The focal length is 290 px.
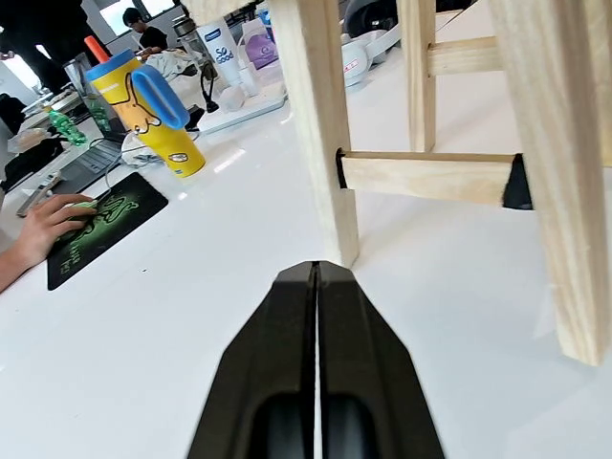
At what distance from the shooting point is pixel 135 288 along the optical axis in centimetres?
38.8

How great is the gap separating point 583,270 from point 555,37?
10.0cm

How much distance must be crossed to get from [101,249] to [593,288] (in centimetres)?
61.8

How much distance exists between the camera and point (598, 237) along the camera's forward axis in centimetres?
12.9

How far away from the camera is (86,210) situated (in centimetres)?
59.6

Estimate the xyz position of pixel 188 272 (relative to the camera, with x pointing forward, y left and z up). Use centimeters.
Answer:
(36.8, 15.7, -2.7)

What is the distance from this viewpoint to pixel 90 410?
280 millimetres

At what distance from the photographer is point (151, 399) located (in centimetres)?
26.3

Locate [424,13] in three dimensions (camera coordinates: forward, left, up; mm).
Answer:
(237, -91, 194)

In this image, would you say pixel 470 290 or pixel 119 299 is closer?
pixel 470 290

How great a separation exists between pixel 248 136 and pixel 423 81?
42.2 cm

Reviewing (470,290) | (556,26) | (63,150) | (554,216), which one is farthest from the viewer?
(63,150)

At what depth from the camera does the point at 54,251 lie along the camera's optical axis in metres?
0.567

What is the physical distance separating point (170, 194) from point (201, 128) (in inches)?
9.28

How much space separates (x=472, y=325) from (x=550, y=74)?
155mm

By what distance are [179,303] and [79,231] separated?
0.412 m

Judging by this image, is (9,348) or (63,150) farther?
(63,150)

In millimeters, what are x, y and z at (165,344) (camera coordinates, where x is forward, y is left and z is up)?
(300, 152, -97)

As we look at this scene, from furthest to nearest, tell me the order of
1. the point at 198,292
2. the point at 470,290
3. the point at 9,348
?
the point at 9,348, the point at 198,292, the point at 470,290

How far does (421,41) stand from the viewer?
0.249 meters

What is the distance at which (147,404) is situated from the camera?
0.859ft

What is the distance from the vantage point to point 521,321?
19.3 cm

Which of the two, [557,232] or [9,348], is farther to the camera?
[9,348]
